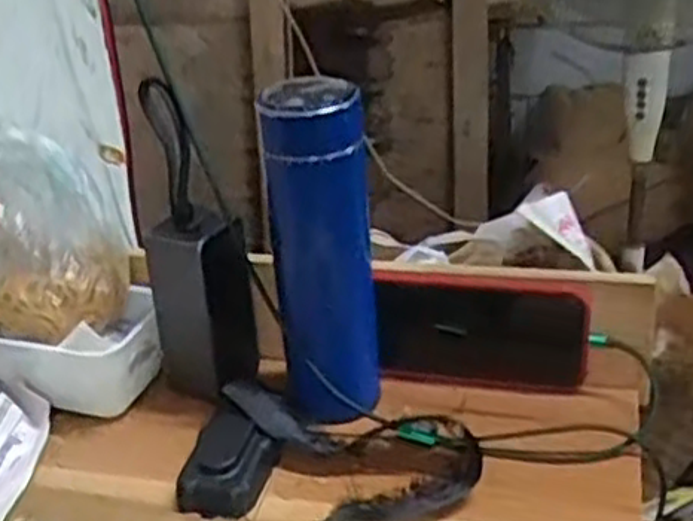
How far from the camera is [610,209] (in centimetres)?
168.9

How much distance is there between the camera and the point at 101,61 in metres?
0.847

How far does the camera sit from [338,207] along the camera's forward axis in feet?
1.971

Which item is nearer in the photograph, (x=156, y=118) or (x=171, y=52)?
(x=156, y=118)

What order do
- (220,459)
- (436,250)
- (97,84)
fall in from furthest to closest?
(436,250) → (97,84) → (220,459)

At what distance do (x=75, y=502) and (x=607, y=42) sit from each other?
78.3cm

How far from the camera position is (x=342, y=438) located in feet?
2.057

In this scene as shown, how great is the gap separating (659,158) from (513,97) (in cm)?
59.3

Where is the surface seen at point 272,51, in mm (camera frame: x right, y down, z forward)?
(-150, -426, 1928)

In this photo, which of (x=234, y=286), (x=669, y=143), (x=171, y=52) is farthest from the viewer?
(x=171, y=52)

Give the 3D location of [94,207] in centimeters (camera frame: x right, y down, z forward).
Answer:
(-17.3, -3.6, 64.9)

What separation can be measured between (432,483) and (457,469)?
0.021m

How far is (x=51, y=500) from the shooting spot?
23.52 inches

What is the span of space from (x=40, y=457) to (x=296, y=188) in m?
0.251

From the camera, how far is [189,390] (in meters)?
0.674

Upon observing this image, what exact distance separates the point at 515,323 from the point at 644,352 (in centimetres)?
10.5

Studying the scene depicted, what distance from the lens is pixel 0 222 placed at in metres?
0.653

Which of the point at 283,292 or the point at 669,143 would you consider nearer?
the point at 283,292

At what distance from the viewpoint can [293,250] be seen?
604 millimetres

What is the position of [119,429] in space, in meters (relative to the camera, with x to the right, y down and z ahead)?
(-0.157, 0.117, 0.657)

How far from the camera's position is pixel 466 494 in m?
0.574

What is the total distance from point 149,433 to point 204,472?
0.087m

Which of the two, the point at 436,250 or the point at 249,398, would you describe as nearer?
the point at 249,398
